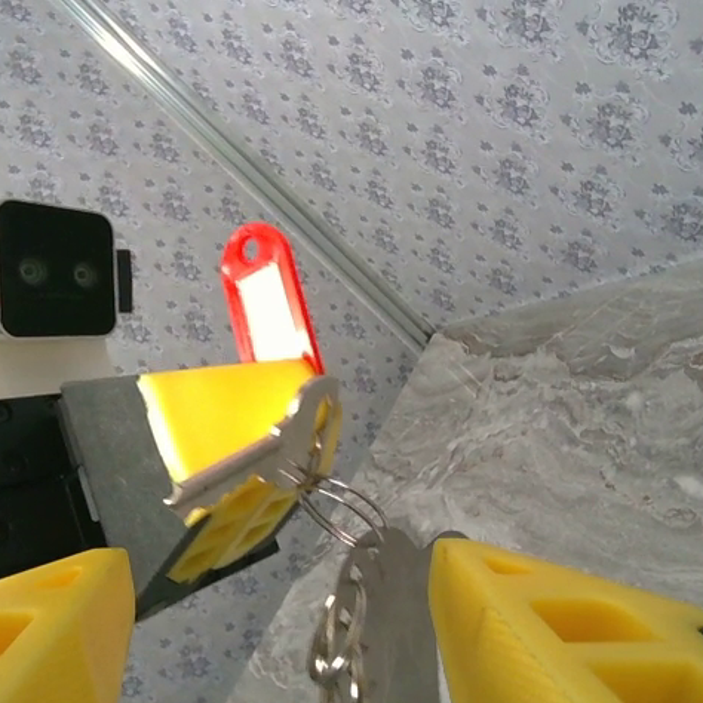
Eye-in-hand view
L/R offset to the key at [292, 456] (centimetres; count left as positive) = -0.3
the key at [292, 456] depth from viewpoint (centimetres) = 12.6
